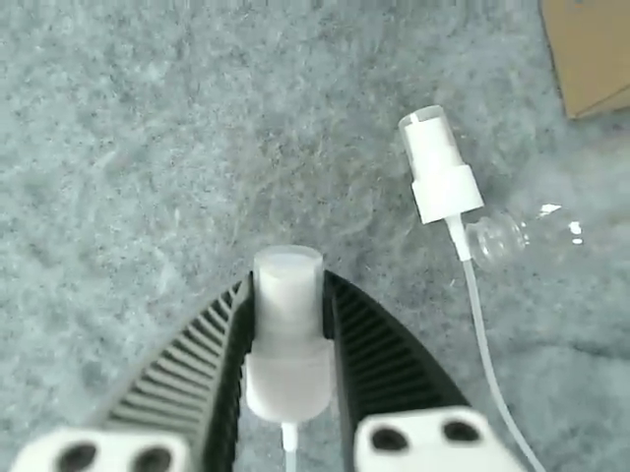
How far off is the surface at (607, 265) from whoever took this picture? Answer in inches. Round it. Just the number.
6
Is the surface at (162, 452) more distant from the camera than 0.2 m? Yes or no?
No
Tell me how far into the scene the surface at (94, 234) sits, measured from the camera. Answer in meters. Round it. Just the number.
0.18
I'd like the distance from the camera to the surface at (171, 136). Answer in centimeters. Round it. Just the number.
17
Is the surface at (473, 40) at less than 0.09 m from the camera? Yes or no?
No
